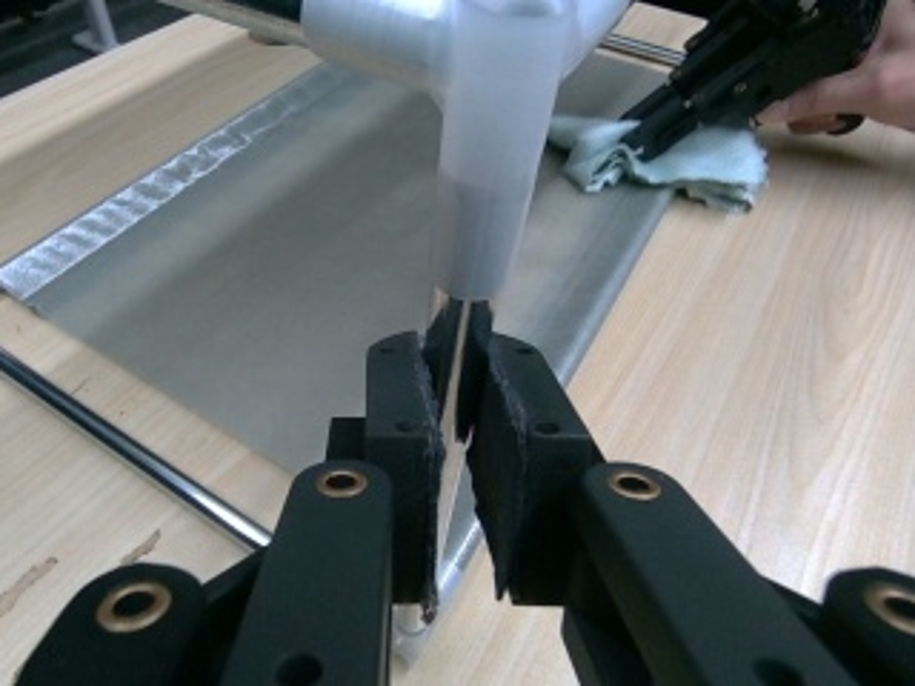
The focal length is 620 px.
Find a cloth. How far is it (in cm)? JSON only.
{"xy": [713, 164], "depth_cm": 36.3}
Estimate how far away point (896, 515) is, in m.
0.244
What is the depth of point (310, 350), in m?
0.293
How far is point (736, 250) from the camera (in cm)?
34.5
